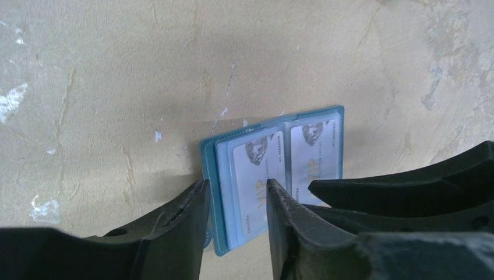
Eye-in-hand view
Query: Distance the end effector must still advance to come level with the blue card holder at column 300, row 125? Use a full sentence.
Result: The fingertips would come level with the blue card holder at column 300, row 125 after a forward move of 8.2 centimeters.
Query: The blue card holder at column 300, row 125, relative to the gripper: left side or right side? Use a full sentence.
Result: Measured against the claw, the blue card holder at column 300, row 125 lies right.
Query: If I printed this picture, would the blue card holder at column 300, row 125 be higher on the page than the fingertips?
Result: Yes.
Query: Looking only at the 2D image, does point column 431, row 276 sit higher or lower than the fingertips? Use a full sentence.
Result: Point column 431, row 276 is lower in the 2D image.
